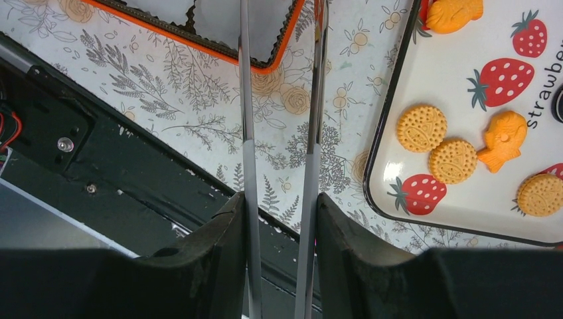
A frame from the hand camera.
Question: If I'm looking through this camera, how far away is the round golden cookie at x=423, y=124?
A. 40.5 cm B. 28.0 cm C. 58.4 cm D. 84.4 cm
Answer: B

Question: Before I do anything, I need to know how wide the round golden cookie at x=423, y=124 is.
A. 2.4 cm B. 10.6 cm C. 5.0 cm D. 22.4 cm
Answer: C

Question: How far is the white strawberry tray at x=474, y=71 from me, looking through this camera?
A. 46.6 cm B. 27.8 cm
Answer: B

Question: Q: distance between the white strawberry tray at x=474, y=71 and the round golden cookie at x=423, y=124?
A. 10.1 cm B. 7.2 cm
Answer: B

